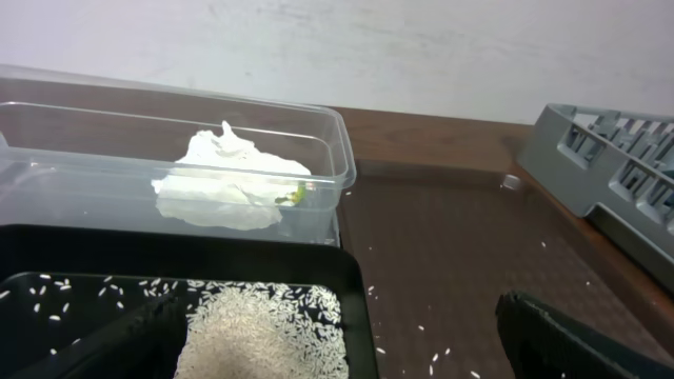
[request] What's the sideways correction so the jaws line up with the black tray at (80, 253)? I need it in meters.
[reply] 0.191 left
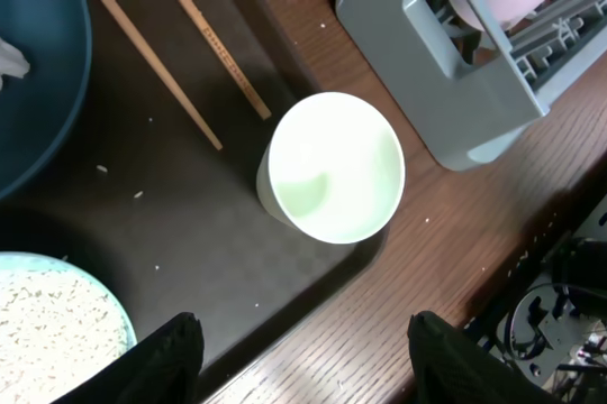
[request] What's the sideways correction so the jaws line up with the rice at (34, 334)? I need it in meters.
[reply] 0.148 left
